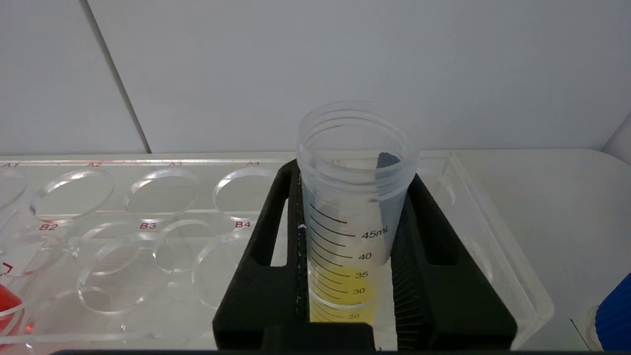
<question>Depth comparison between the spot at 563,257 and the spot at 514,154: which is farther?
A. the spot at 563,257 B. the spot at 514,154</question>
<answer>B</answer>
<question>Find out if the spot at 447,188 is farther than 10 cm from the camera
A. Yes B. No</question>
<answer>A</answer>
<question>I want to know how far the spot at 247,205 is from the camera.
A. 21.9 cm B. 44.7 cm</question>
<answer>A</answer>
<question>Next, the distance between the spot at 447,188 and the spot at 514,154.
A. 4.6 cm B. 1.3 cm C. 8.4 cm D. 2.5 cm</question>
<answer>C</answer>
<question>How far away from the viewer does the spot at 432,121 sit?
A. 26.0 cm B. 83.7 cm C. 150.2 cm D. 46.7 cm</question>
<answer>A</answer>
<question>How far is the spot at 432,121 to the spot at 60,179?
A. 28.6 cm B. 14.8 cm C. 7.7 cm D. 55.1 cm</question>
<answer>A</answer>
